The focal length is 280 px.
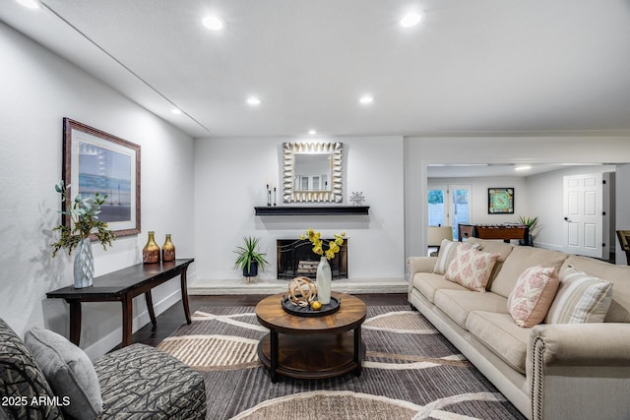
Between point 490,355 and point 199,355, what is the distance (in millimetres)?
2334

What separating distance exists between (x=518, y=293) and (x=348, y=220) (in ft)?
9.29

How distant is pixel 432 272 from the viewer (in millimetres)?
3521

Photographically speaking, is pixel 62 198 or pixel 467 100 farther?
pixel 467 100

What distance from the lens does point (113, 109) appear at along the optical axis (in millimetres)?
2793

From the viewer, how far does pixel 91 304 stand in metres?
2.46

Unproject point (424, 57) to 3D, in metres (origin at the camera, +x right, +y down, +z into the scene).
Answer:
(0.87, -1.21, 2.24)

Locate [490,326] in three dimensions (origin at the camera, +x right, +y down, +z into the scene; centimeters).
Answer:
(122, 81, 197)

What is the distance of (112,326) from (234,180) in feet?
8.69

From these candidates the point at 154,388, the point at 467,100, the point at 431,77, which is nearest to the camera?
the point at 154,388

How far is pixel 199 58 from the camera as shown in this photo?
2.24 m

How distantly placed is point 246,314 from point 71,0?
316 centimetres

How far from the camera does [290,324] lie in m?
2.08

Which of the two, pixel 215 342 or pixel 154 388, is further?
pixel 215 342

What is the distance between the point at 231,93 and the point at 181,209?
2085mm

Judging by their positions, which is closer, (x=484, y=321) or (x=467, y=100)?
(x=484, y=321)

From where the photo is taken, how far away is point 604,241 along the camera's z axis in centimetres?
680

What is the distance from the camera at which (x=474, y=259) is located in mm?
2885

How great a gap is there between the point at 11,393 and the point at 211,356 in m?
1.73

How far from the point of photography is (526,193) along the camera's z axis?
938 centimetres

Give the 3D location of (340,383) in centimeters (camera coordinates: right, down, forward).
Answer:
(19, 128, 209)

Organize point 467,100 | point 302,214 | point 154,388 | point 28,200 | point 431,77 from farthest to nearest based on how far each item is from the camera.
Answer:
1. point 302,214
2. point 467,100
3. point 431,77
4. point 28,200
5. point 154,388

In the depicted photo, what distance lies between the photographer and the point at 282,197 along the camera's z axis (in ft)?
15.5
